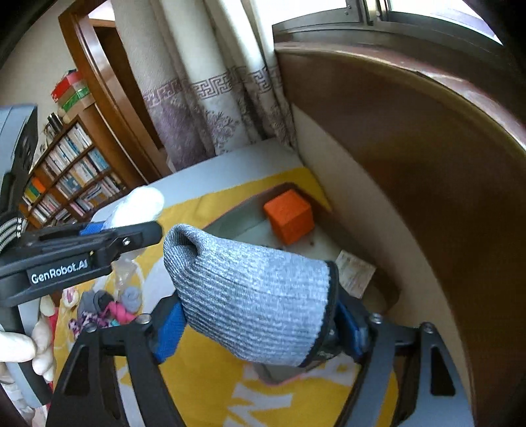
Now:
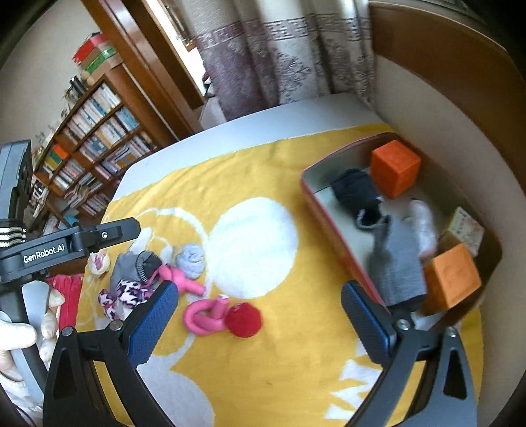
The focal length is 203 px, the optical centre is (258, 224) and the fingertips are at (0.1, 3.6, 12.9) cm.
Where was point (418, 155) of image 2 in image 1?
[308, 203]
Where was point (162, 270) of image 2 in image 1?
[111, 305]
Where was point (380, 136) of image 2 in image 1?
[276, 188]
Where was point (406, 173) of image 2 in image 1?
[294, 222]
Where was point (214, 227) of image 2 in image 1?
[149, 271]
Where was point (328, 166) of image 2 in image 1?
[236, 218]
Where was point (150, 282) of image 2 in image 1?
[104, 314]
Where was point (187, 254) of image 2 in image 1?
[126, 294]
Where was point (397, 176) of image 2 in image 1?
[282, 226]
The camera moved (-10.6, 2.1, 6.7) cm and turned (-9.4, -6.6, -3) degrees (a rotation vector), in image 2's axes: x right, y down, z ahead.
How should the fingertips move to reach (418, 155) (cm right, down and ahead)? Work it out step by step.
In image 1: (308, 203)
Lens distortion: too large to triangulate
Estimated depth ≈ 20.2 cm
Right of the camera ≈ 21.9 cm
Down from the camera ≈ -9.4 cm
Offset = (right, down, depth) - fingertips = (21.9, -9.4, 20.2) - (0.1, 3.6, 12.9) = (21.8, -13.0, 7.3) cm
Between the fingers? no
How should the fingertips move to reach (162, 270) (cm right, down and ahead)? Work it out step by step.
In image 1: (111, 305)
Lens distortion: too large to triangulate
Estimated depth ≈ 25.6 cm
Right of the camera ≈ -13.4 cm
Down from the camera ≈ 6.5 cm
Offset = (right, down, depth) - fingertips = (-13.4, 6.5, 25.6) - (0.1, 3.6, 12.9) = (-13.5, 2.9, 12.7) cm
Between the fingers? no
